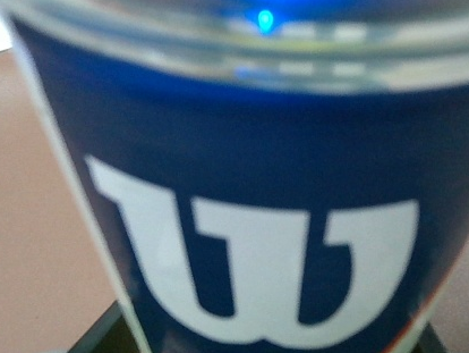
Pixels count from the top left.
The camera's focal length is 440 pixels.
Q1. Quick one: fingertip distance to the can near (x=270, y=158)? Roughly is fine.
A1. 7 cm, roughly.

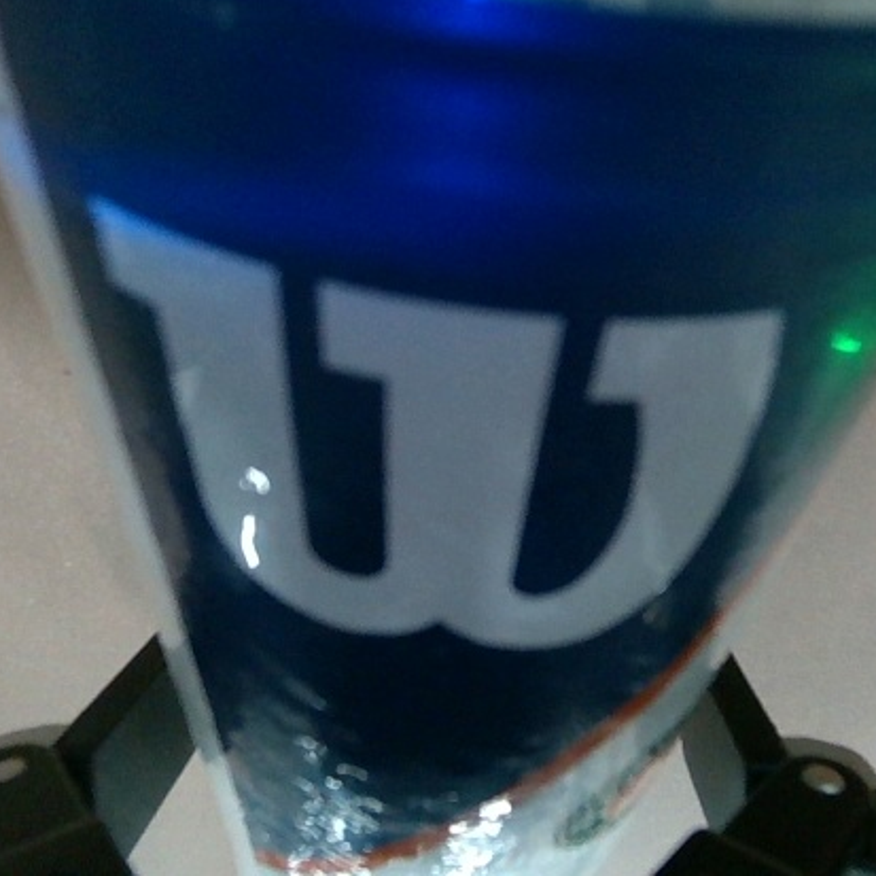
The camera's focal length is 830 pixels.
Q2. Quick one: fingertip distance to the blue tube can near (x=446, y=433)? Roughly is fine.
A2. 7 cm, roughly.

